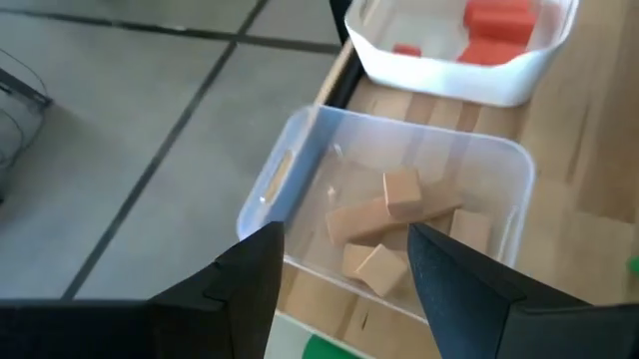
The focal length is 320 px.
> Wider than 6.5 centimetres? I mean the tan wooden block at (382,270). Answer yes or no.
No
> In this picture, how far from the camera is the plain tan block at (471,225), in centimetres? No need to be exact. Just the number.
27
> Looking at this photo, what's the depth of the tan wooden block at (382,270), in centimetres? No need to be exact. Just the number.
25
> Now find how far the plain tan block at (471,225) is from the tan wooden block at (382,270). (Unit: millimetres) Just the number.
86
